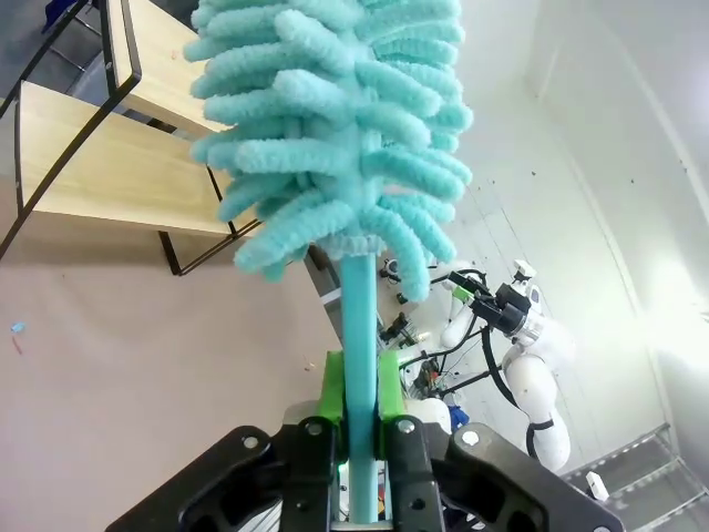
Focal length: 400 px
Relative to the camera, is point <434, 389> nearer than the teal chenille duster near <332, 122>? No
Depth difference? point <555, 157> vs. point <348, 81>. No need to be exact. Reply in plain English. Depth difference is 10ft.
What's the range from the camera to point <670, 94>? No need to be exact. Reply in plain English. Maybe 5ft.
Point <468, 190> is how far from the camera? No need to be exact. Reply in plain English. Approximately 12ft.
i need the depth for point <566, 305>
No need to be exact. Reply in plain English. I'd say 11ft.
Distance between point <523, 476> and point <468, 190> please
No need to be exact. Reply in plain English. About 12ft apart.
